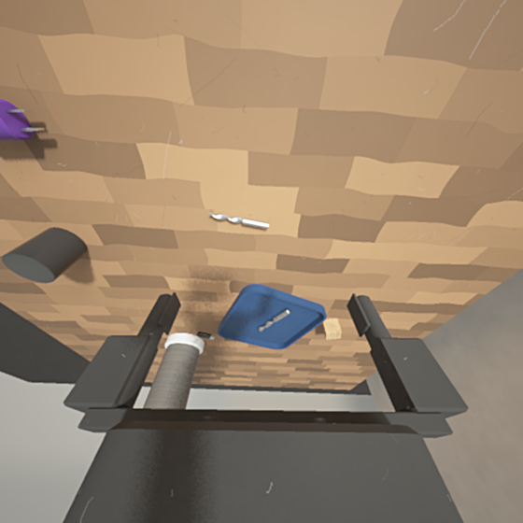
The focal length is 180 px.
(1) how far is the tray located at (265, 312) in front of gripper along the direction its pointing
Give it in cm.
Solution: ~13.8 cm.
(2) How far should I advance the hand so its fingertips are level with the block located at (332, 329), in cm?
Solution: ~11.8 cm.
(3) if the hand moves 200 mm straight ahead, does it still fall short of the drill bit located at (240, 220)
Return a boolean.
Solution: False
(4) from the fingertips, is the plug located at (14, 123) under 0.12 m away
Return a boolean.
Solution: False
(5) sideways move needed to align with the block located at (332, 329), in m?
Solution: Right by 0.137 m.
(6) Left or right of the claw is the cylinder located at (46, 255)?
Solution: Left.
